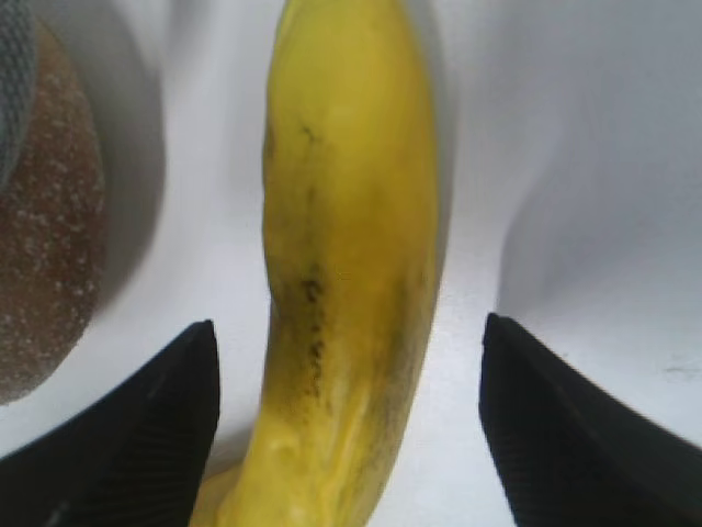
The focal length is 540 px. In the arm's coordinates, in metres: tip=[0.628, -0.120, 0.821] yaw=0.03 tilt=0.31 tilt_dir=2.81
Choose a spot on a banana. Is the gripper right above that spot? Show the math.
Banana: at (352, 200)
Spot straight below the gripper: (348, 356)
Gap right in the picture: about 0.003 m
Gap up in the picture: about 0.038 m
Picture right, in the arm's axes = (cos(yaw), sin(yaw)) = (cos(0.03), sin(0.03)) = (1.000, 0.030)
Picture up, in the arm's axes = (-sin(yaw), cos(yaw)) = (-0.030, 1.000)
Move = gap right * picture right + gap up * picture up = 0.003 * (1.000, 0.030) + 0.038 * (-0.030, 1.000) = (0.002, 0.038) m
New position = tip + move = (0.628, -0.120) + (0.002, 0.038) = (0.630, -0.082) m
Length of the move = sqrt(0.002^2 + 0.038^2) = 0.038 m
Lined up (within 0.02 m)? 0.038 >= 0.02, so no
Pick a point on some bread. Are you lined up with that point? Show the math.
Bread: at (52, 200)
Spot straight below the gripper: (348, 356)
Gap right in the picture: about -0.067 m
Gap up in the picture: about 0.033 m
Picture right, in the arm's axes = (cos(yaw), sin(yaw)) = (cos(0.03), sin(0.03)) = (1.000, 0.030)
Picture up, in the arm's axes = (-sin(yaw), cos(yaw)) = (-0.030, 1.000)
Move = gap right * picture right + gap up * picture up = -0.067 * (1.000, 0.030) + 0.033 * (-0.030, 1.000) = (-0.068, 0.031) m
New position = tip + move = (0.628, -0.120) + (-0.068, 0.031) = (0.560, -0.089) m
Length of the move = sqrt((-0.068)^2 + 0.031^2) = 0.075 m
Lined up (within 0.02 m)? 0.075 >= 0.02, so no
